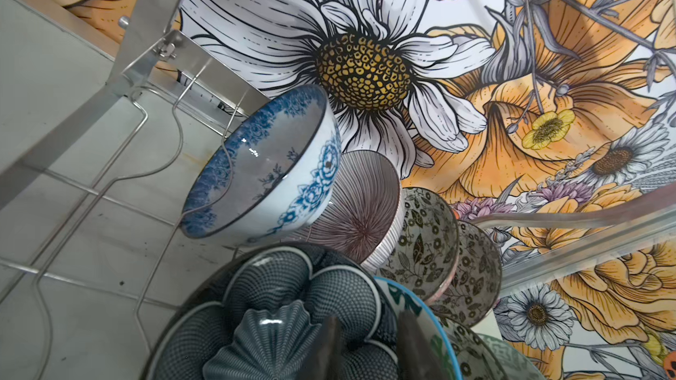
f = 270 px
Distance from the fingertips to the dark blue bowl seen at (274, 314): 8.3 centimetres.
